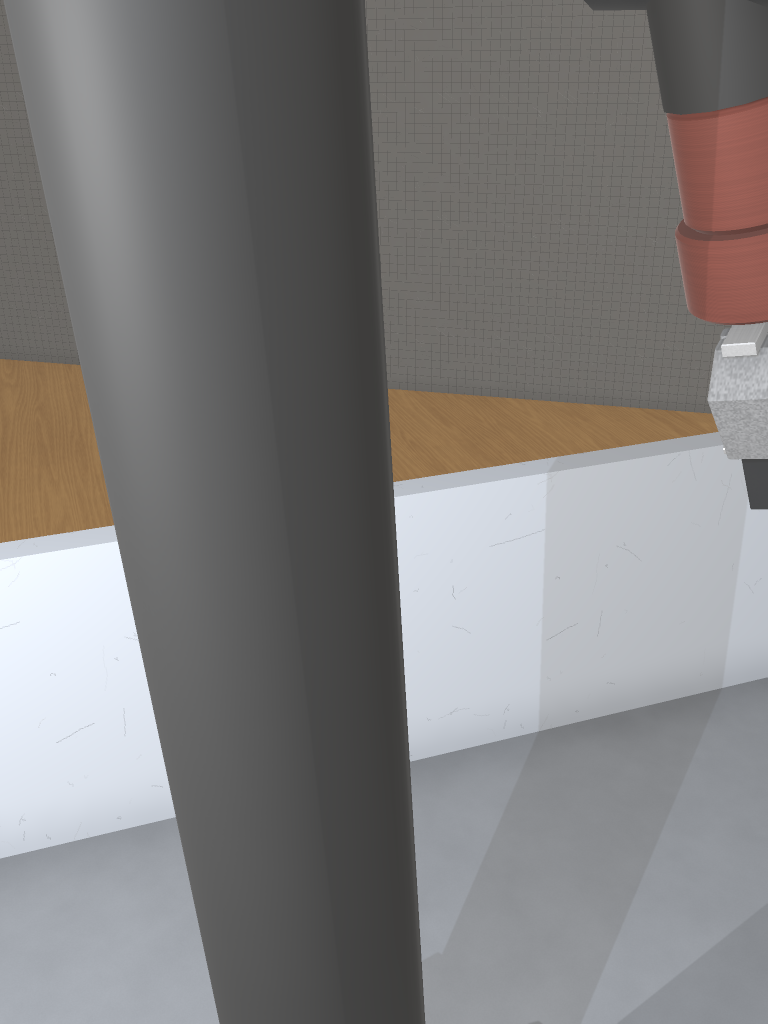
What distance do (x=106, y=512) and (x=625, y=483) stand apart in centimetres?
221.4

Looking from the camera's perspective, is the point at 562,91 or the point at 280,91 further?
the point at 562,91

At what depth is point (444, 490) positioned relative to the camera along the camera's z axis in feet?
1.966

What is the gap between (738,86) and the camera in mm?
388

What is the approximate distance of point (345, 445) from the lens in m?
0.188

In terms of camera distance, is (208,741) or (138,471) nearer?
(138,471)

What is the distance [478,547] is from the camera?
24.56 inches

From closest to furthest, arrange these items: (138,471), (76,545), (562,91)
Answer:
(138,471), (76,545), (562,91)

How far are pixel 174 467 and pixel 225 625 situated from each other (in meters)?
0.034

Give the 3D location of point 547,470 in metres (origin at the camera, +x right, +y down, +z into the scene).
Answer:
(0.099, -0.025, 0.621)

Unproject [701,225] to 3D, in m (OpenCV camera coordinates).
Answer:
(0.133, -0.120, 0.429)

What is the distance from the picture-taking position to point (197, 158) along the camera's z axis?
156mm

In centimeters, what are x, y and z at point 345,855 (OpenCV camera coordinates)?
(-0.9, 7.8, 23.2)

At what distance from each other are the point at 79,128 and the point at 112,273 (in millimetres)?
22

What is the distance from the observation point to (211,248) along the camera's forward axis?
0.162m

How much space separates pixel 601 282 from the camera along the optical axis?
10.374ft

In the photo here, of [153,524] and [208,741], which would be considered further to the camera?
[208,741]

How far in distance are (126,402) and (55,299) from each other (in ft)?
12.438

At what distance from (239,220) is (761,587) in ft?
2.073

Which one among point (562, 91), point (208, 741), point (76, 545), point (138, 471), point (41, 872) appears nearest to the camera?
point (138, 471)

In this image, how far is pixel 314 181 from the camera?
0.540ft

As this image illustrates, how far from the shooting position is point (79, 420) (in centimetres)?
328.5

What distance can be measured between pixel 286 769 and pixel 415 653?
0.430m
